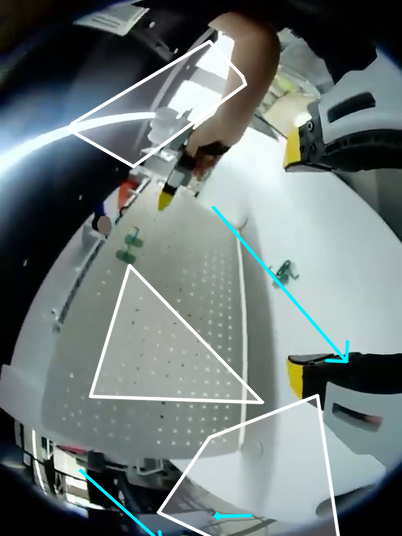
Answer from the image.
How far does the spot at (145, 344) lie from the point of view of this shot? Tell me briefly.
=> Its depth is about 27.2 centimetres.
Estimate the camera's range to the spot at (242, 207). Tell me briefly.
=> Close to 71.8 centimetres.
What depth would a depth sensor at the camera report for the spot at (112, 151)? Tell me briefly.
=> Roughly 289.7 centimetres from the viewpoint.
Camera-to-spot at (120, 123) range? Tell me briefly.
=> The camera is 253.3 centimetres from the spot at (120, 123).
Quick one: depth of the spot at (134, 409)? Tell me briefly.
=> Roughly 19.2 centimetres from the viewpoint.
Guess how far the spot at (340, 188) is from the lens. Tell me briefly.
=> 27.4 centimetres or so.
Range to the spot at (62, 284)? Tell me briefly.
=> About 217.7 centimetres from the camera.
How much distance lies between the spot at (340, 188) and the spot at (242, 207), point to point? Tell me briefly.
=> 46.9 centimetres
